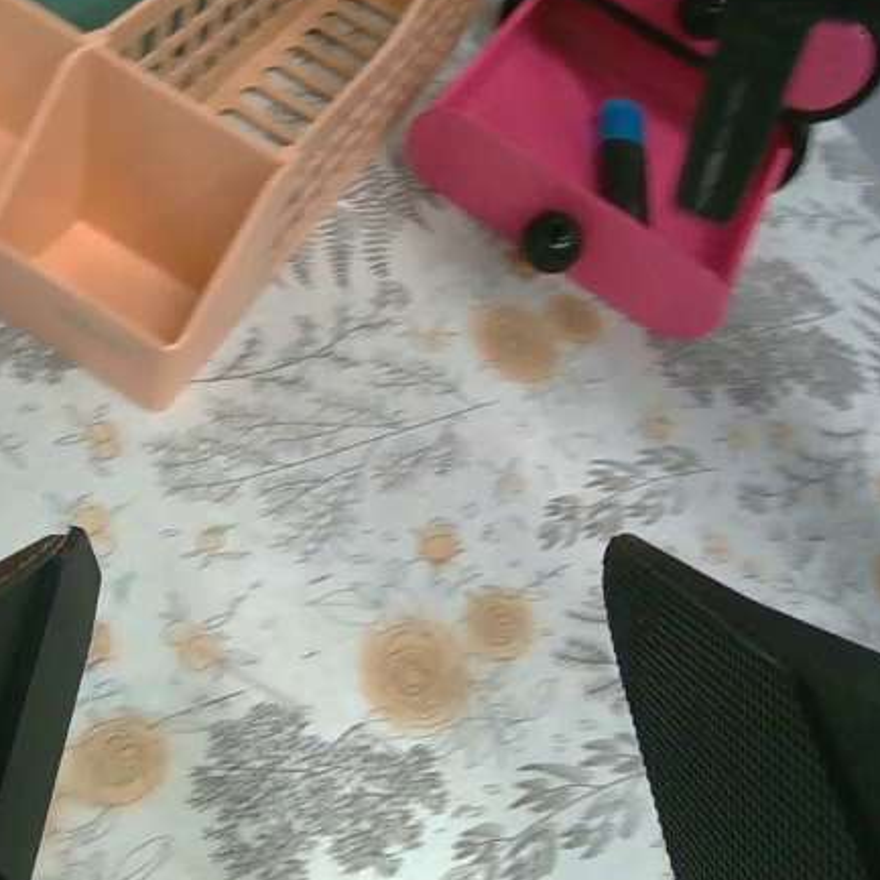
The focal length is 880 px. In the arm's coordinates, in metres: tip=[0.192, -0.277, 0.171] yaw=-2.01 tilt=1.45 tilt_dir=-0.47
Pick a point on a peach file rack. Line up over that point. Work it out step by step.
Peach file rack: pixel (104, 169)
Going straight down, the gripper lands at: (194, 751)
Offset right in the image ≈ -0.063 m
Offset up in the image ≈ 0.207 m
Image right, in the arm's axes = (cos(yaw), sin(yaw)) = (cos(-2.01), sin(-2.01)) = (-0.425, -0.905)
Image up, in the arm's axes = (-sin(yaw), cos(yaw)) = (0.905, -0.425)
Move = offset right * image right + offset up * image up = -0.063 * (-0.425, -0.905) + 0.207 * (0.905, -0.425) = (0.214, -0.031) m
Goal = tip + move = (0.192, -0.277) + (0.214, -0.031) = (0.406, -0.308) m
Length of the move = sqrt(0.214^2 + (-0.031)^2) = 0.216 m
Lined up to begin with (within 0.02 m)? 0.216 >= 0.02, so no
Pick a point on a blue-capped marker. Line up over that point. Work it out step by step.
Blue-capped marker: pixel (620, 114)
Going straight down, the gripper lands at: (194, 751)
Offset right in the image ≈ 0.197 m
Offset up in the image ≈ 0.353 m
Image right, in the arm's axes = (cos(yaw), sin(yaw)) = (cos(-2.01), sin(-2.01)) = (-0.425, -0.905)
Image up, in the arm's axes = (-sin(yaw), cos(yaw)) = (0.905, -0.425)
Move = offset right * image right + offset up * image up = 0.197 * (-0.425, -0.905) + 0.353 * (0.905, -0.425) = (0.236, -0.328) m
Goal = tip + move = (0.192, -0.277) + (0.236, -0.328) = (0.428, -0.605) m
Length of the move = sqrt(0.236^2 + (-0.328)^2) = 0.404 m
Lined up to begin with (within 0.02 m)? 0.404 >= 0.02, so no
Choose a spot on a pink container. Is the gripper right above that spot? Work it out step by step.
Pink container: pixel (517, 159)
Going straight down, the gripper lands at: (194, 751)
Offset right in the image ≈ 0.116 m
Offset up in the image ≈ 0.268 m
Image right, in the arm's axes = (cos(yaw), sin(yaw)) = (cos(-2.01), sin(-2.01)) = (-0.425, -0.905)
Image up, in the arm's axes = (-sin(yaw), cos(yaw)) = (0.905, -0.425)
Move = offset right * image right + offset up * image up = 0.116 * (-0.425, -0.905) + 0.268 * (0.905, -0.425) = (0.193, -0.219) m
Goal = tip + move = (0.192, -0.277) + (0.193, -0.219) = (0.385, -0.496) m
Length of the move = sqrt(0.193^2 + (-0.219)^2) = 0.292 m
Lined up (within 0.02 m)? 0.292 >= 0.02, so no
